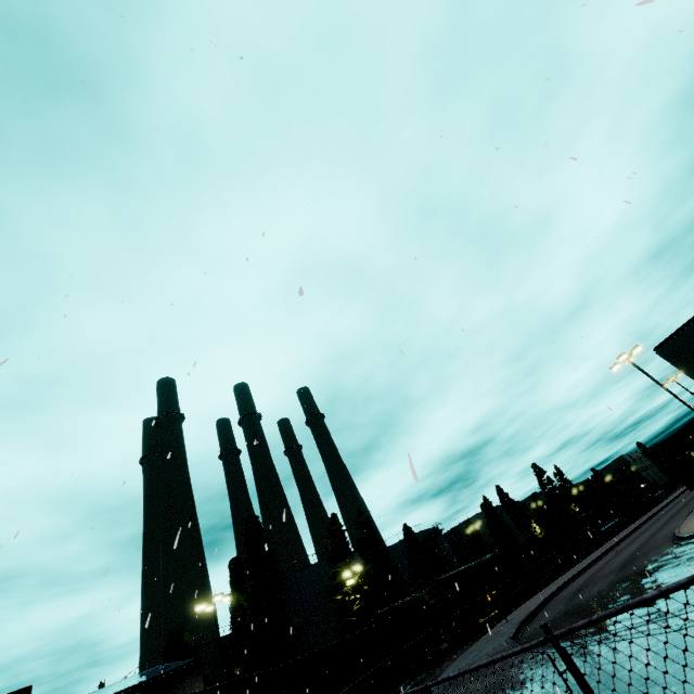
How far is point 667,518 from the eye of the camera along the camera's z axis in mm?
37406

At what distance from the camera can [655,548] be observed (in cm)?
2352

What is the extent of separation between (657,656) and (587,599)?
17.1 m

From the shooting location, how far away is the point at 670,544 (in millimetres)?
21625

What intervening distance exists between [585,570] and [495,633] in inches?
556

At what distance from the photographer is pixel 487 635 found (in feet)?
89.7

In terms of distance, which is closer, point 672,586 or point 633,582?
point 672,586

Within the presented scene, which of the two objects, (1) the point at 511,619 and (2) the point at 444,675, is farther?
(1) the point at 511,619

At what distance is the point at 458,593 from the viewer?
3234 centimetres

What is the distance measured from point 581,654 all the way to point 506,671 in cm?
465

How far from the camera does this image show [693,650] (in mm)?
6738

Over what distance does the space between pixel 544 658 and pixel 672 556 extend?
1149 cm

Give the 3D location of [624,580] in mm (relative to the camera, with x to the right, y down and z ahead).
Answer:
(15370, 12964, 19250)

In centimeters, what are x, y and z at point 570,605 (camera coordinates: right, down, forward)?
(1376, 1590, 2133)

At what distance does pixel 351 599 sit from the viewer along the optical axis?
36.5 m

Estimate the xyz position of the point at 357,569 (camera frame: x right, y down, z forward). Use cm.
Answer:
(113, 2452, 3819)

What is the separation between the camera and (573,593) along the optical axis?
2530 centimetres

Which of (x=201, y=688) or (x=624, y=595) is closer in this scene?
(x=624, y=595)

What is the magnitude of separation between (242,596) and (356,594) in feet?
40.5

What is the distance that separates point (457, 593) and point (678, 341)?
92.0 ft

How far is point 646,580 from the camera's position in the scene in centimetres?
1611

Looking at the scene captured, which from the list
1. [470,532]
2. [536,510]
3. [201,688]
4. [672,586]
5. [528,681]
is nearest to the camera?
[672,586]

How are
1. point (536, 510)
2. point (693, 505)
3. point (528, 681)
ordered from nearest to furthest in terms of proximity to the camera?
point (528, 681)
point (693, 505)
point (536, 510)
